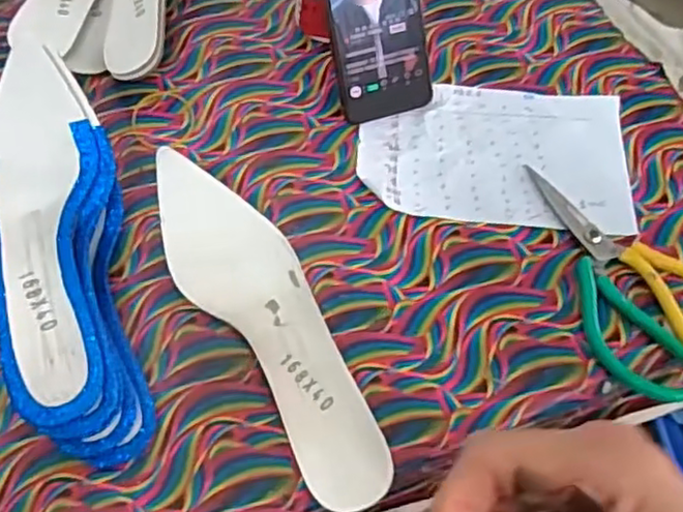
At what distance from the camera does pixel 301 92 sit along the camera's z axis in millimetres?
570

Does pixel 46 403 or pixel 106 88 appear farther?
pixel 106 88

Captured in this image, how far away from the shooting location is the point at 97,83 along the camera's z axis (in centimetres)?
56.6

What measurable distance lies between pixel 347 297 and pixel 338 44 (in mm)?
197

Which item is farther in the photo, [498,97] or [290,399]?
[498,97]

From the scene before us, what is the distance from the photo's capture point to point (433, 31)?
610 millimetres

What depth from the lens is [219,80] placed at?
57.3cm

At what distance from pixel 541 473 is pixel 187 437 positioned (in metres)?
0.257

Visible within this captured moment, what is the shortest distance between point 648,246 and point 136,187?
14.95 inches

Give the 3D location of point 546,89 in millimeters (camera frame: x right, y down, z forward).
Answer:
(174, -142, 584)

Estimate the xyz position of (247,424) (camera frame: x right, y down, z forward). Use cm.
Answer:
(-5.9, 10.5, 43.3)

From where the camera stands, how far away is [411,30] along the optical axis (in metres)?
0.534

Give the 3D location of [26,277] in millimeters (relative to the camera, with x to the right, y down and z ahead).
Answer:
(-196, 14, 415)

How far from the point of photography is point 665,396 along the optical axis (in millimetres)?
456

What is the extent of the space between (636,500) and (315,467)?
8.76 inches

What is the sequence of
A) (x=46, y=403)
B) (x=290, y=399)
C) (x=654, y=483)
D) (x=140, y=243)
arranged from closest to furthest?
(x=654, y=483) < (x=46, y=403) < (x=290, y=399) < (x=140, y=243)

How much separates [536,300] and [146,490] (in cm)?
28.5

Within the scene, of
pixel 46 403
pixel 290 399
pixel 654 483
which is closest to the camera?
pixel 654 483

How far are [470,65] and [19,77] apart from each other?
0.364 meters

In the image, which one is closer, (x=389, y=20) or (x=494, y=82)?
(x=389, y=20)

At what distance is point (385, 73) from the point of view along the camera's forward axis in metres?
0.540

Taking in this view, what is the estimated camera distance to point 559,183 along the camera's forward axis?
1.758 feet

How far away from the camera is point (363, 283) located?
0.485 m
